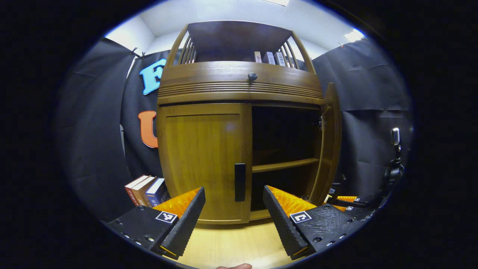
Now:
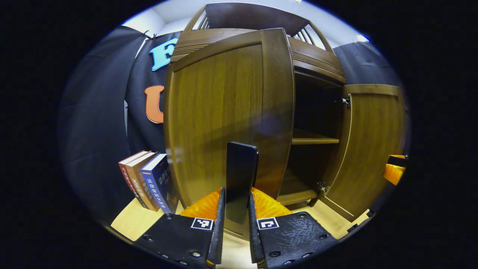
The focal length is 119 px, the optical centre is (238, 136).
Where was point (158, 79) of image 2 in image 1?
[150, 103]
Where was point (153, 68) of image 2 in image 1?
[144, 92]
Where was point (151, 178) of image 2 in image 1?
[155, 199]
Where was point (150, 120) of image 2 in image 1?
[146, 144]
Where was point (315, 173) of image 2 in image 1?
[300, 188]
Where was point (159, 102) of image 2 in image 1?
[152, 127]
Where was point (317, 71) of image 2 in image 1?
[291, 100]
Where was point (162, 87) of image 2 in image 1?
[154, 113]
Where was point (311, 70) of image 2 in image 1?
[284, 100]
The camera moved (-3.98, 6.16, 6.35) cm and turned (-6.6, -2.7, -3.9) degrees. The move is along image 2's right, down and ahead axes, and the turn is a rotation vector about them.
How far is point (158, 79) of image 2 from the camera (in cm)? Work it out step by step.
Same point in image 1: (150, 103)
Lens distortion: too large to triangulate
Estimated depth: about 58.8 cm
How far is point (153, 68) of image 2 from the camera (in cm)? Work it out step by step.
Same point in image 1: (144, 92)
Lens distortion: too large to triangulate
Estimated depth: about 55.8 cm
